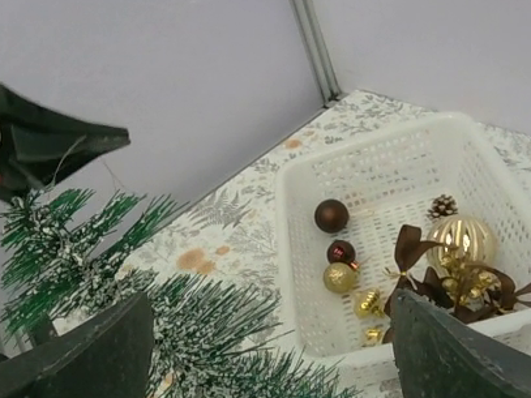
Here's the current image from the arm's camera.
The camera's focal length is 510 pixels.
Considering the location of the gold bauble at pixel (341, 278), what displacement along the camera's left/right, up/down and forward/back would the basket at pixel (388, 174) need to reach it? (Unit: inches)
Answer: Left: 3.1in; down: 5.4in; back: 3.7in.
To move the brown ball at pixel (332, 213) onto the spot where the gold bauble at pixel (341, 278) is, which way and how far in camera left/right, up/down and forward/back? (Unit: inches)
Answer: Right: 0.1in; down: 3.2in; back: 2.9in.
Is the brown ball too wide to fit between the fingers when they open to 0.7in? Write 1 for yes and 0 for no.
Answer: 1
